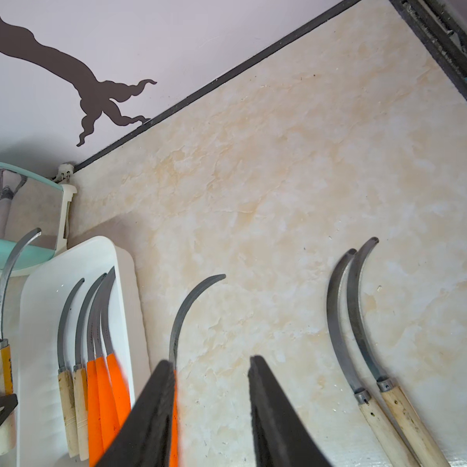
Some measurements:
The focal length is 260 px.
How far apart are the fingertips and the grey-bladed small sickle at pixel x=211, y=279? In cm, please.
around 35.3 centimeters
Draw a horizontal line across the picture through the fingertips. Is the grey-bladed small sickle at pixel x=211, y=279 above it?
yes
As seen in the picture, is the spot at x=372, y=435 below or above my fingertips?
below
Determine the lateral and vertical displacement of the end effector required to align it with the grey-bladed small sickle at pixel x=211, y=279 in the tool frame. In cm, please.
0.3 centimeters left, 18.8 centimeters down
